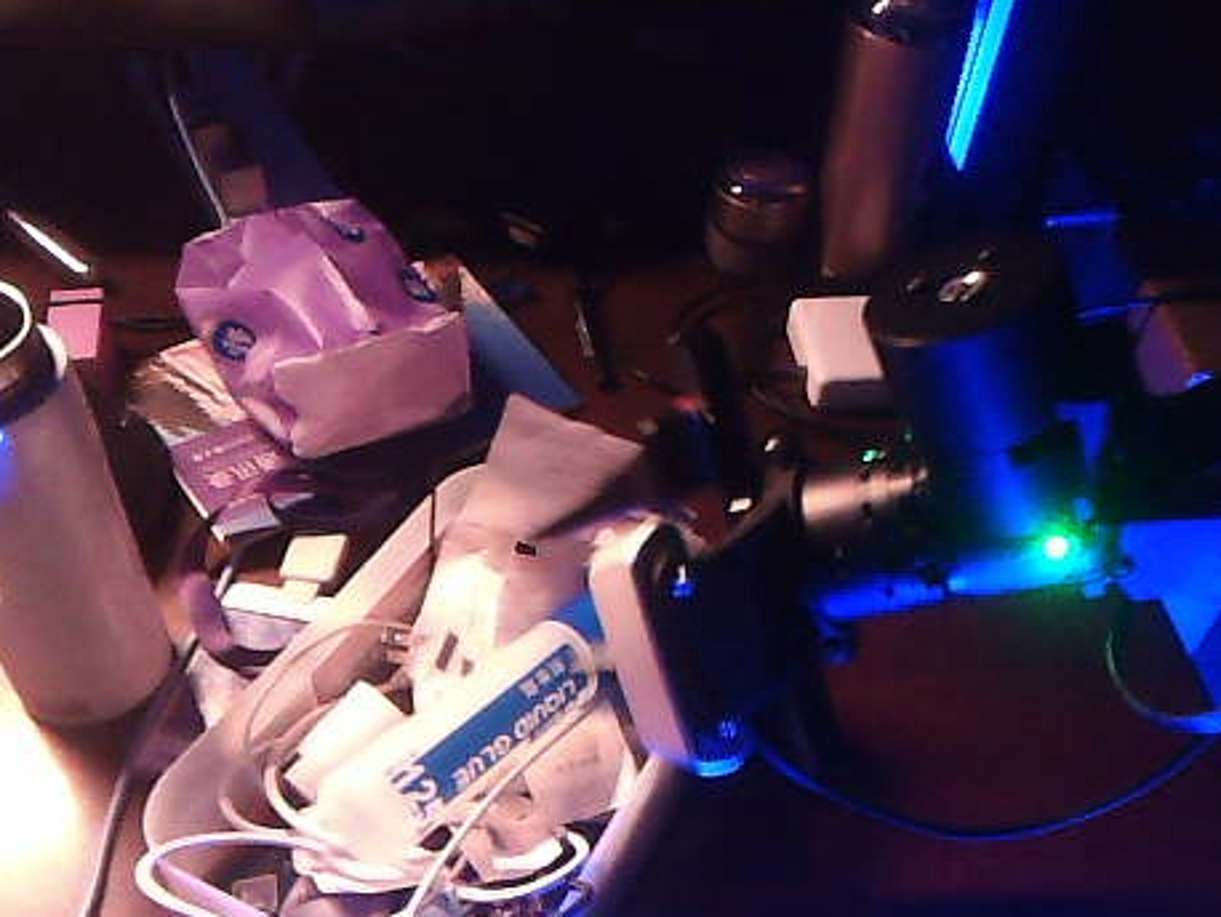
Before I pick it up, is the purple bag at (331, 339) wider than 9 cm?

Yes

